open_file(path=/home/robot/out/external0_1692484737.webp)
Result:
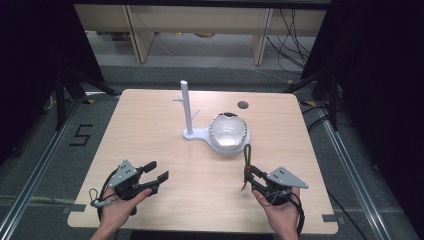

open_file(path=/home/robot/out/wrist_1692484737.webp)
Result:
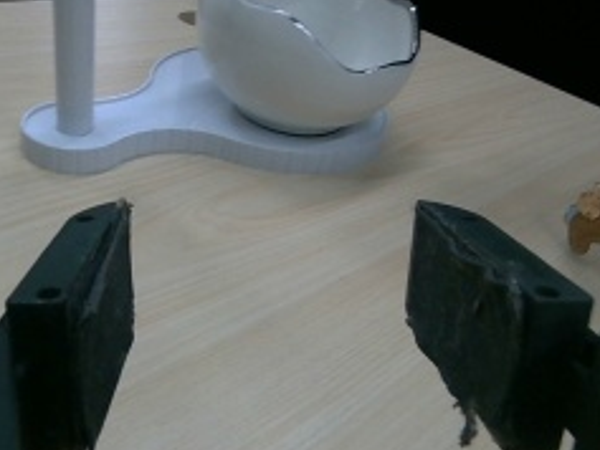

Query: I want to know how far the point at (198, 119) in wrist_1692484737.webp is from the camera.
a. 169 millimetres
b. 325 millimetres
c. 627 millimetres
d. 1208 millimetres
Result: b. 325 millimetres
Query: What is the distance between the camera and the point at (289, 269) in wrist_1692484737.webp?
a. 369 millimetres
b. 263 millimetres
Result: b. 263 millimetres
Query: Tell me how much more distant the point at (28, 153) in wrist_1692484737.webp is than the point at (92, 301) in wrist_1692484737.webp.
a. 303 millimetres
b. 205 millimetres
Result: b. 205 millimetres
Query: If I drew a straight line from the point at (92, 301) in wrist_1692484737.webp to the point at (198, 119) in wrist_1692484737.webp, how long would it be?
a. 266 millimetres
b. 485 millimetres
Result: a. 266 millimetres
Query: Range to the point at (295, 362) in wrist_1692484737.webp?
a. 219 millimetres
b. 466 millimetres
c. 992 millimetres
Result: a. 219 millimetres
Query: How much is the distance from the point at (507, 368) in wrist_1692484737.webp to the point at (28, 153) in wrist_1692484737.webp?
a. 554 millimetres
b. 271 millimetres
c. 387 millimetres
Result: b. 271 millimetres
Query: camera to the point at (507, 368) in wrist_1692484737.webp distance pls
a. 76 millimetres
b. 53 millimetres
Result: a. 76 millimetres
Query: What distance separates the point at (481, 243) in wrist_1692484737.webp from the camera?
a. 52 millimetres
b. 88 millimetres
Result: b. 88 millimetres
